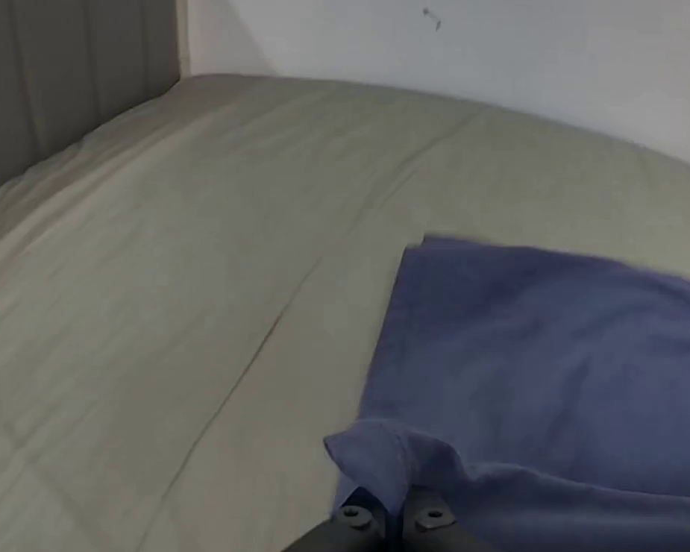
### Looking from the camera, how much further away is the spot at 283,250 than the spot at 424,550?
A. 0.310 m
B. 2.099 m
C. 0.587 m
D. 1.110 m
A

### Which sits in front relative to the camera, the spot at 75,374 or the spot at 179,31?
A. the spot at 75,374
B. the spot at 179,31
A

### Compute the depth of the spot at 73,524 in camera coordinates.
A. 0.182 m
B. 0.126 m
A

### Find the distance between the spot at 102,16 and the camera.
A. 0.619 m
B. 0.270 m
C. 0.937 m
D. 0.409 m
A

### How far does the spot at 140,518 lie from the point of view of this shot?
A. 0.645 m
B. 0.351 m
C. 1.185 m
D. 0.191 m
D

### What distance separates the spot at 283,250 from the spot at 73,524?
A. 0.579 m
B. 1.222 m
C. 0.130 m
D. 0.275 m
D

